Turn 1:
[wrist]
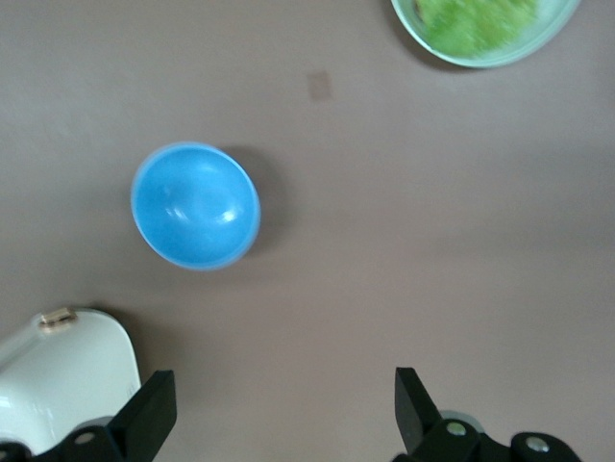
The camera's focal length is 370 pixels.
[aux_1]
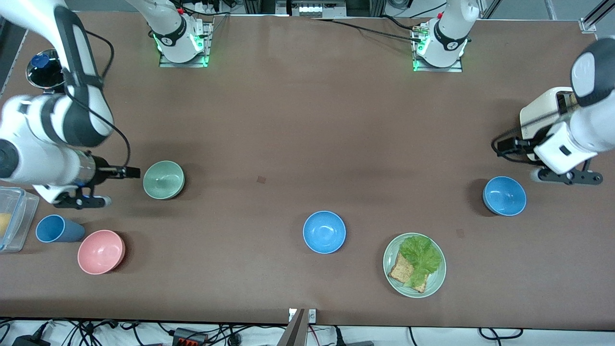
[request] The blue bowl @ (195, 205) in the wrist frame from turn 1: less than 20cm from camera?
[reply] no
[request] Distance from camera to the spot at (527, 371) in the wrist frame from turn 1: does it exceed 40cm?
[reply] yes
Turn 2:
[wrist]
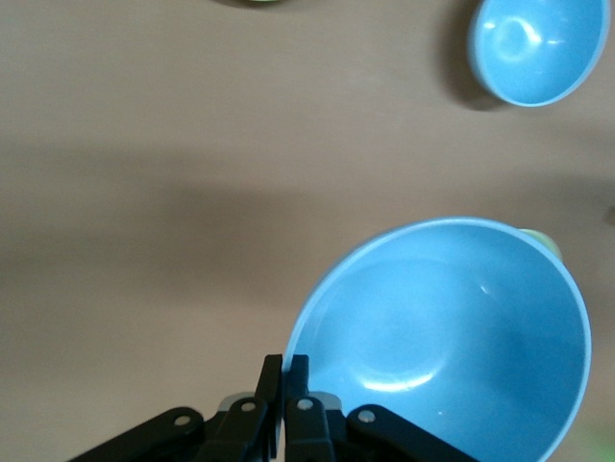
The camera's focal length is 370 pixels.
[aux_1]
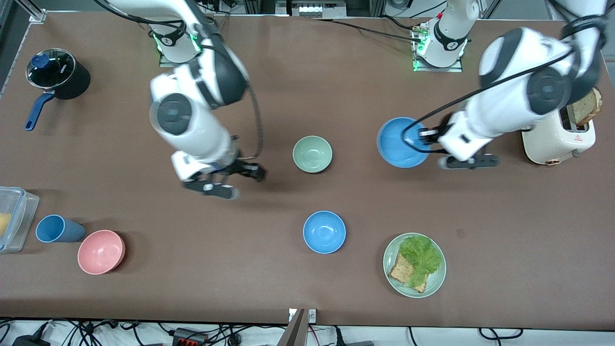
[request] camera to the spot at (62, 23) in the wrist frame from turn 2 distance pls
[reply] 34.8cm
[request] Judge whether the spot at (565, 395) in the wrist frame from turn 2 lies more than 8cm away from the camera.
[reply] yes
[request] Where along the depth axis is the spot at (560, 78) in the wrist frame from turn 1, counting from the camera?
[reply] 40.7cm
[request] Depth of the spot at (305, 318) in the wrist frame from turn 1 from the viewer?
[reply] 49.0cm
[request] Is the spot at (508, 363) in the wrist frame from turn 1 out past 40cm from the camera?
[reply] yes
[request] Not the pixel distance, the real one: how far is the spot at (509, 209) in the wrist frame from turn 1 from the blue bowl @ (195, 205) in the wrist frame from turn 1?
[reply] 37.6cm
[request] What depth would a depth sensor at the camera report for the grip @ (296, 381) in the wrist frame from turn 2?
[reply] 13.6cm
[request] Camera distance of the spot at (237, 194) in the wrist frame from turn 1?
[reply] 43.0cm
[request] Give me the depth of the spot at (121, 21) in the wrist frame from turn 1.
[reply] 39.4cm
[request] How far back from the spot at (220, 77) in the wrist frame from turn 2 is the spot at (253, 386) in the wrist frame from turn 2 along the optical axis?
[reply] 13.2cm
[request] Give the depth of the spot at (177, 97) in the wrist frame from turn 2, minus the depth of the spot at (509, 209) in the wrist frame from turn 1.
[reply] -6.5cm
